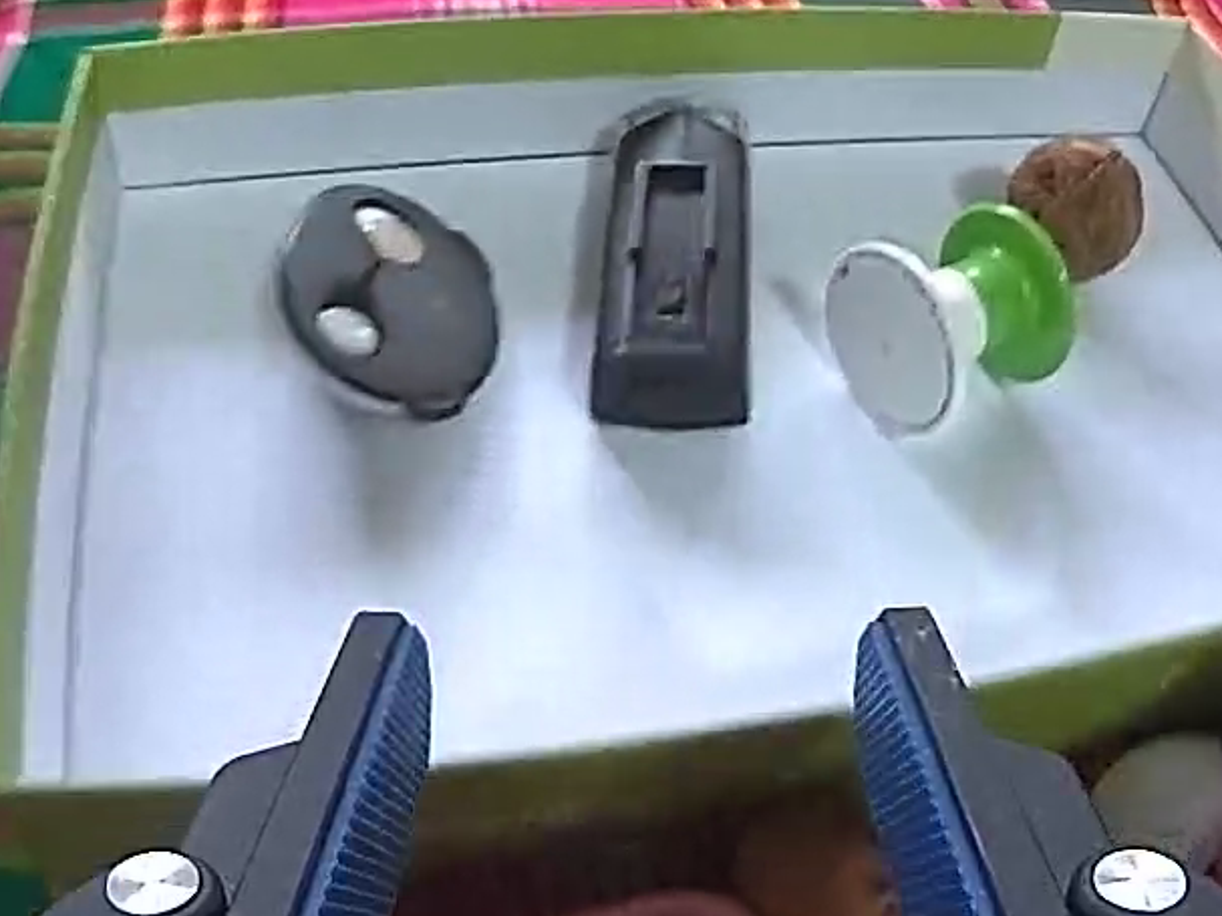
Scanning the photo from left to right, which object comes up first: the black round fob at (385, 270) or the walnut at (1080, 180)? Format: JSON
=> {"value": "the black round fob"}
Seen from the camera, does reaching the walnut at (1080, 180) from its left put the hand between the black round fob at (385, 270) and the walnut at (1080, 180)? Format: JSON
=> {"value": "yes"}
